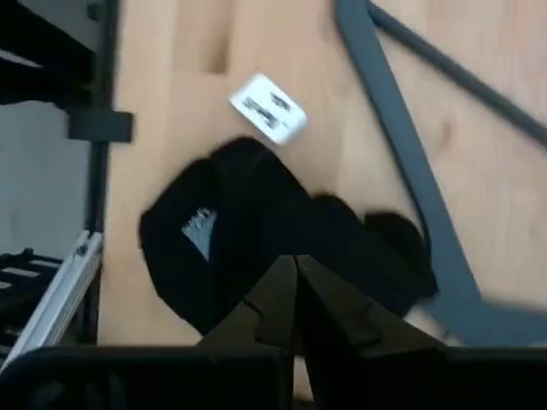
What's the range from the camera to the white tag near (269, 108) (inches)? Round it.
11 inches
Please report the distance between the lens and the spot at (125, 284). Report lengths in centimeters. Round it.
31 centimeters
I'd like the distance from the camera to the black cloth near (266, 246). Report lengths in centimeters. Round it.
23 centimeters
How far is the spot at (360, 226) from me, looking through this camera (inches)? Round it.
9 inches
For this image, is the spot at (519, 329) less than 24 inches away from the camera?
yes
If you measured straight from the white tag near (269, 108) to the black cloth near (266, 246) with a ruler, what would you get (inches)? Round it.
4 inches
